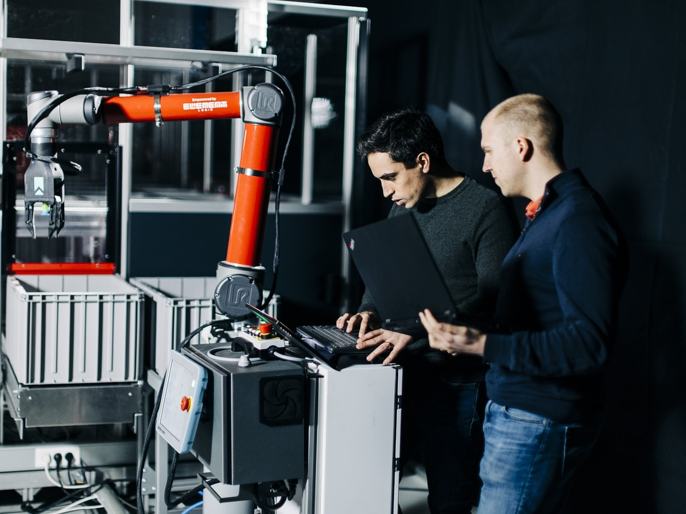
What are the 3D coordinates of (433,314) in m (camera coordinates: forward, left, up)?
(1.38, -0.17, -0.11)

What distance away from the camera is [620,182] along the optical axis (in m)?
2.20

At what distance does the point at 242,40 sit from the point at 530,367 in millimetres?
2080

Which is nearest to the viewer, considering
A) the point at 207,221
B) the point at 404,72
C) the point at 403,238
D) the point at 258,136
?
the point at 403,238

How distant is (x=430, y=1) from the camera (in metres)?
3.30

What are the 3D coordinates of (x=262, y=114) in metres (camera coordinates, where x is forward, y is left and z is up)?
(1.84, 0.20, 0.36)

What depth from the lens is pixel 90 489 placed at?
9.42 ft

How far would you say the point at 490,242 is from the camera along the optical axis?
5.92 feet

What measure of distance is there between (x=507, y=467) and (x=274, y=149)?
3.15 ft

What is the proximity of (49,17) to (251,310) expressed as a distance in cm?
172

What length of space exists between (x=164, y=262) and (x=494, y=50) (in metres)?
1.53

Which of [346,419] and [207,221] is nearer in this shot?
[346,419]

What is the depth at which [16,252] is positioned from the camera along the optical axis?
2.83m

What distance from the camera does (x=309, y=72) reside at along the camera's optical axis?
3.11m

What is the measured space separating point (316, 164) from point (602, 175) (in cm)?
392

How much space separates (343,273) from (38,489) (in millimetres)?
1529

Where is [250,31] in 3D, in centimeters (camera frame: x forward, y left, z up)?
(293, 37, 89)

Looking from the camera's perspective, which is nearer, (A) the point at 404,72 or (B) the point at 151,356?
(B) the point at 151,356

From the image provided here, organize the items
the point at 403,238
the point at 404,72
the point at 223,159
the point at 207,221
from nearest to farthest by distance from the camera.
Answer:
the point at 403,238 → the point at 207,221 → the point at 404,72 → the point at 223,159

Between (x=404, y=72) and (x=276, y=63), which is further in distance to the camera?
(x=404, y=72)

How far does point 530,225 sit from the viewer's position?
147 cm

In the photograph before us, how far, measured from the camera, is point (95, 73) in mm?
3448

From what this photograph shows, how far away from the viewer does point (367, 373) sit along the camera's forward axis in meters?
1.61
